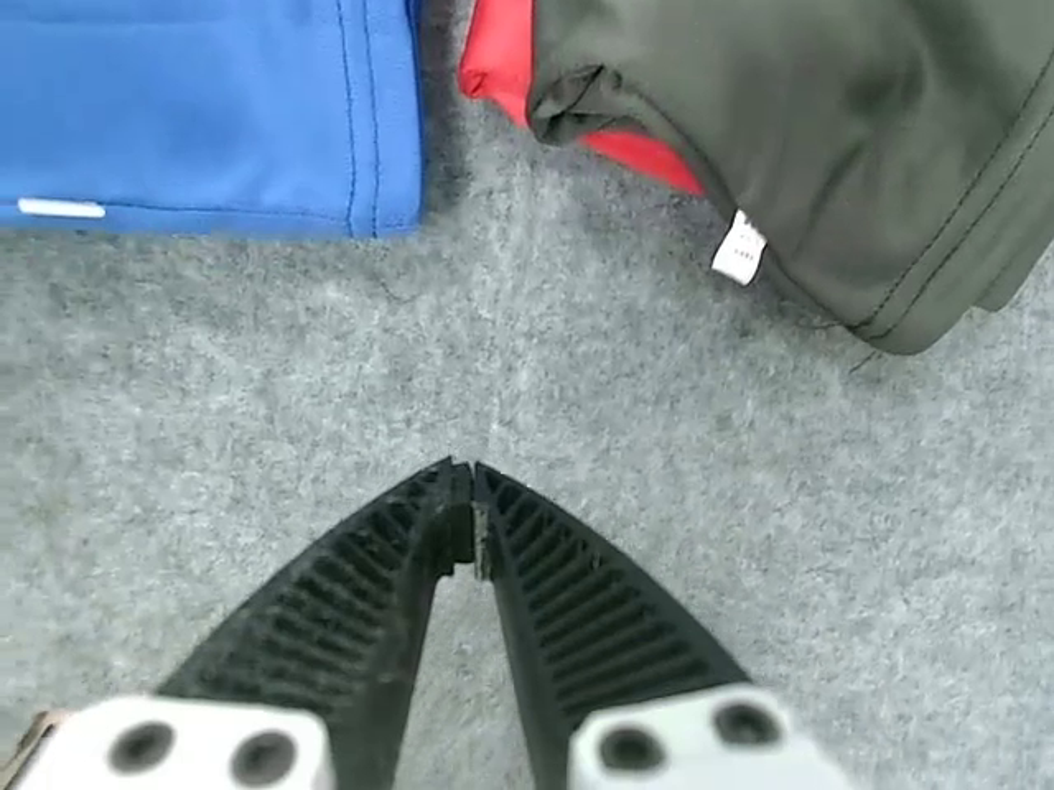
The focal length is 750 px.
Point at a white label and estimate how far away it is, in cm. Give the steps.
Location: (736, 259)
Edge pixels: (728, 277), (754, 228)
Span in the image = sqrt((754 - 728)^2 + (277 - 228)^2) = 55 px
Actual span: about 1.3 cm
Distance = focal length * actual span / span in the image = 750 * 1.3 / 55 = 17.7 cm
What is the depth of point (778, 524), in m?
0.227
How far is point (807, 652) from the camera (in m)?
0.232
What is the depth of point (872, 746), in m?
0.240
